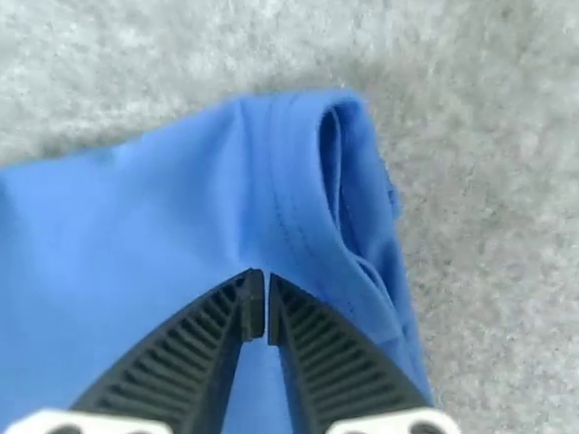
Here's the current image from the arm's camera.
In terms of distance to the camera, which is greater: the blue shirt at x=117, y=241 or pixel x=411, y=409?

blue shirt at x=117, y=241

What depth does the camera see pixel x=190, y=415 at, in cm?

8.2

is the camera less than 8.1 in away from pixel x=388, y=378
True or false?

True

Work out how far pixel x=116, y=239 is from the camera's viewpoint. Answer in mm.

138

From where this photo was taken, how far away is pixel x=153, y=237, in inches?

5.4

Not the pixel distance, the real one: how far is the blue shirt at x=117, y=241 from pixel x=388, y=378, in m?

0.090

